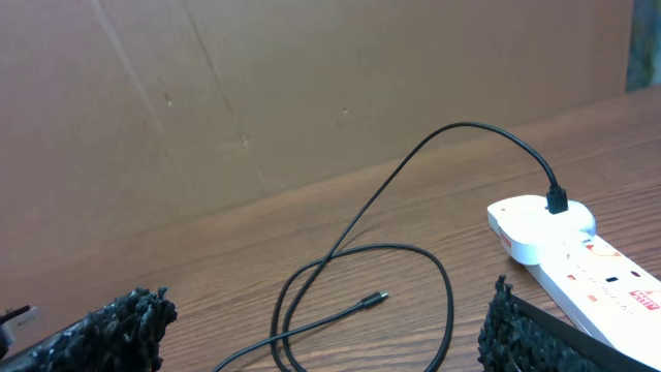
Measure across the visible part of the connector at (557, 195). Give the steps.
Physical size ≈ 2.3 cm
Opposite edges: (557, 186), (557, 213)
Apparent size = 213 - 186 = 27 px
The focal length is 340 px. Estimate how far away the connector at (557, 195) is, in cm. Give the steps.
Distance = focal length * physical size / apparent size = 340 * 2.3 / 27 = 29.0 cm
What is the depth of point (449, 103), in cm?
59.4
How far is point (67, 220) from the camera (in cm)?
69.5
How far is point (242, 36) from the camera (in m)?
0.549
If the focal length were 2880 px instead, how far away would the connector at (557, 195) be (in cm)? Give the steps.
Distance = focal length * physical size / apparent size = 2880 * 2.3 / 27 = 245.3 cm
